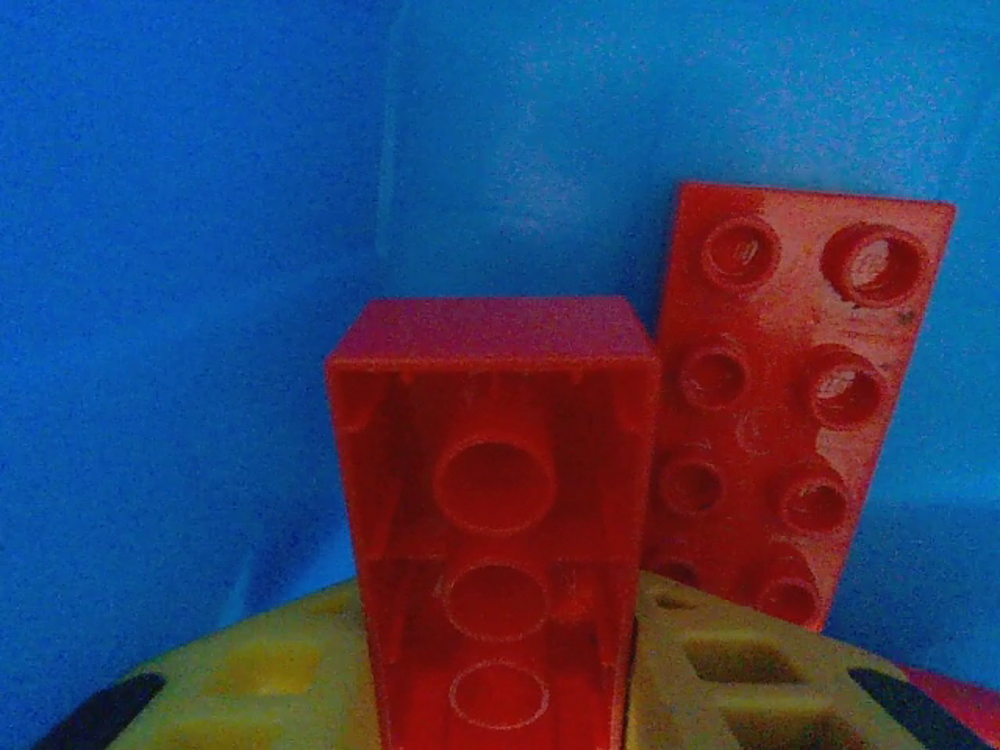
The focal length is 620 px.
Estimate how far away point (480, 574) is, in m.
0.074
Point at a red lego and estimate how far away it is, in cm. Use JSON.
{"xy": [494, 421], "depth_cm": 6.3}
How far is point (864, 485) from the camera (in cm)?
8.8
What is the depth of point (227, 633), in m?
0.071
